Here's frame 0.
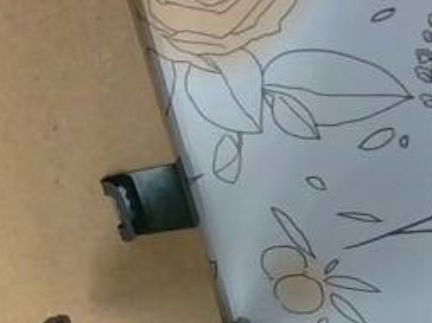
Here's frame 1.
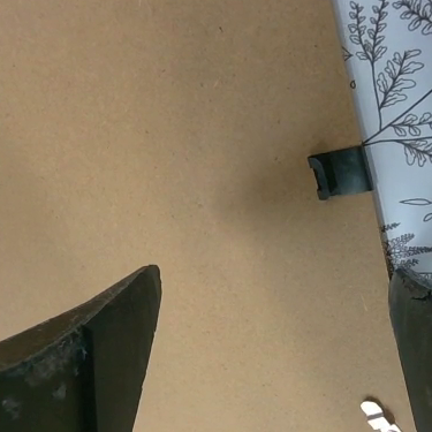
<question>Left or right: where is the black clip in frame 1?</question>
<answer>right</answer>
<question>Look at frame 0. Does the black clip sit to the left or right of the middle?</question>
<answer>left</answer>
